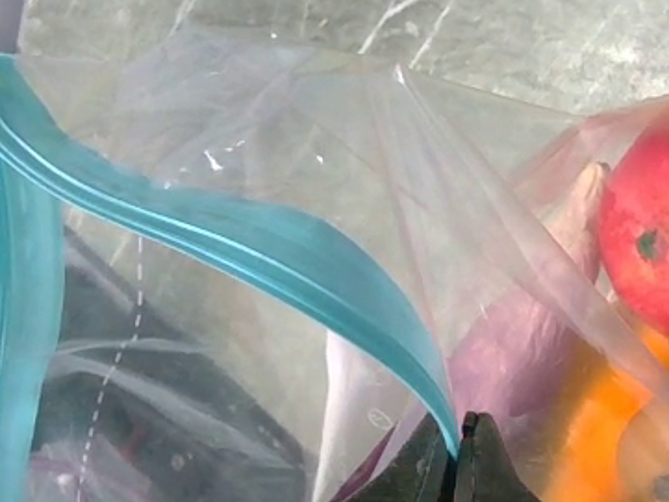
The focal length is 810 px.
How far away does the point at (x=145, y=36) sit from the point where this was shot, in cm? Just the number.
53.3
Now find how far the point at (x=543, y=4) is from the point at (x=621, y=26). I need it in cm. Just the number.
3.8
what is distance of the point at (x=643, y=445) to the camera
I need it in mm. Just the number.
218
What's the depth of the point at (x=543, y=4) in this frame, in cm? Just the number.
32.4
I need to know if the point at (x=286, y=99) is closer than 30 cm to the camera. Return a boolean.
False
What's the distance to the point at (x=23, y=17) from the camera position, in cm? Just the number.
65.3
